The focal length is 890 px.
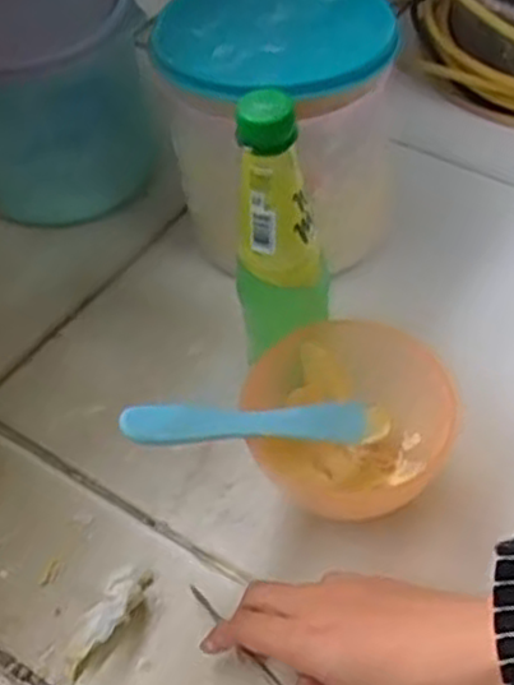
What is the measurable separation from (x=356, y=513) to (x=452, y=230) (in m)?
0.30

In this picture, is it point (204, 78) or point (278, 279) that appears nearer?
point (278, 279)

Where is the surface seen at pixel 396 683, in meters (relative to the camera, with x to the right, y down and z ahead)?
(0.063, 0.153, 0.393)

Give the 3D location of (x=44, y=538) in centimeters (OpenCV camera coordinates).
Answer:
(-12.9, 12.0, 55.0)

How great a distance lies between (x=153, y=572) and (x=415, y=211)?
0.35 m

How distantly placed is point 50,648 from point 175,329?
0.24 meters

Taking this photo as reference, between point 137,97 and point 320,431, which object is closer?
point 320,431

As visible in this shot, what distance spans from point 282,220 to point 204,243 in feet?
0.69

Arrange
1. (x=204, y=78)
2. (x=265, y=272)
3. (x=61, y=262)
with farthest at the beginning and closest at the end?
(x=61, y=262), (x=204, y=78), (x=265, y=272)

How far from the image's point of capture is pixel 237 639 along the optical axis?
17.65 inches

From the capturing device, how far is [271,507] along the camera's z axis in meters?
0.54

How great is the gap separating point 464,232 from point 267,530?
0.31m

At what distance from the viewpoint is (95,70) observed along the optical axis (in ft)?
2.14

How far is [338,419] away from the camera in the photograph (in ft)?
1.71

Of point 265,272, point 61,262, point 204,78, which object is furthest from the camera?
point 61,262

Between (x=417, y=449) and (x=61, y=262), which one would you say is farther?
(x=61, y=262)

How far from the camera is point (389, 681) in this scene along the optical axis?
393 millimetres

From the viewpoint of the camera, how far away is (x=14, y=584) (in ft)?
1.75

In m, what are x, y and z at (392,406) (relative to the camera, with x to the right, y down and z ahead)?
(0.084, 0.039, 0.544)

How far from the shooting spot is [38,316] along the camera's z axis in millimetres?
653

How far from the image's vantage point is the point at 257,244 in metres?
0.50

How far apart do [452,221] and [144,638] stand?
400 millimetres

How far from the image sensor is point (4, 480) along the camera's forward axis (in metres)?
0.58
